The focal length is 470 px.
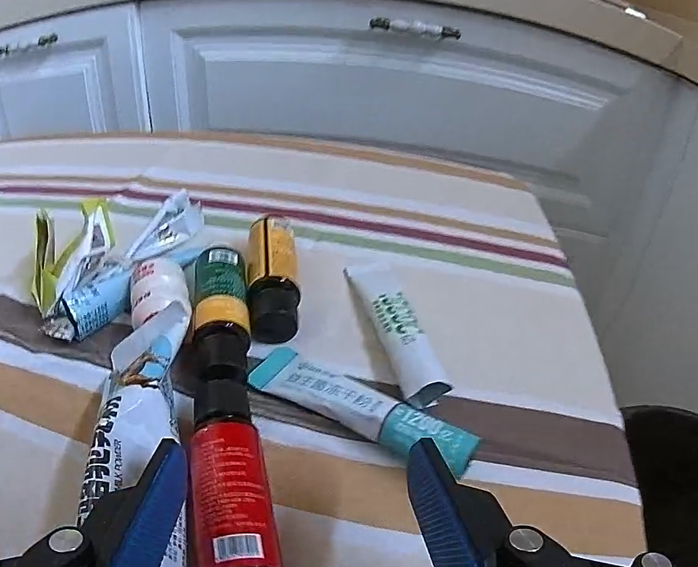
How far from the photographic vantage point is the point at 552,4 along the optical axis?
51.0 centimetres

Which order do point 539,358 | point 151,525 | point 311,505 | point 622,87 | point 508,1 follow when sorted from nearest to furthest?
1. point 151,525
2. point 311,505
3. point 539,358
4. point 508,1
5. point 622,87

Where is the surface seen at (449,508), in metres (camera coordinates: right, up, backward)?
(0.021, -0.045, -0.086)

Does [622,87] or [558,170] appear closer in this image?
[622,87]

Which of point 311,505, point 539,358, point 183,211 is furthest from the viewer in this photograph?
point 183,211

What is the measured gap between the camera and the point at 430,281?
0.240m

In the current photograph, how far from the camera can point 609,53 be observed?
1.790 ft

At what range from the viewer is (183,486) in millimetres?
106

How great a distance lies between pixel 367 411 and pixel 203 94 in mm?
630

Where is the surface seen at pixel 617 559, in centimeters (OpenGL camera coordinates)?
(9.9, -9.3, -12.5)

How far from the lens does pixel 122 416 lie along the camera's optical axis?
0.406 ft

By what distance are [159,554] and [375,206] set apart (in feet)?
0.818

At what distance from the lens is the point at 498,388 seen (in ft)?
0.609

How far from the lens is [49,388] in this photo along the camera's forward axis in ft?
0.527

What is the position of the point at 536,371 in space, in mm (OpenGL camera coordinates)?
(84, -37, -196)

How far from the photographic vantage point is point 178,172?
32.3 cm

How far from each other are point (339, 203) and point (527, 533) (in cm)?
24.7

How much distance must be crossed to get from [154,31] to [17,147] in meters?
0.309

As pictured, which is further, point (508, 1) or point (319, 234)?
point (508, 1)

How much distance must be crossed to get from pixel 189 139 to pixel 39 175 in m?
0.132

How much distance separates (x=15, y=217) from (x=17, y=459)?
208 millimetres

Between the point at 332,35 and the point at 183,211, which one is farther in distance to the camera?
the point at 332,35

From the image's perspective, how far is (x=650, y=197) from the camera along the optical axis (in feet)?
2.120
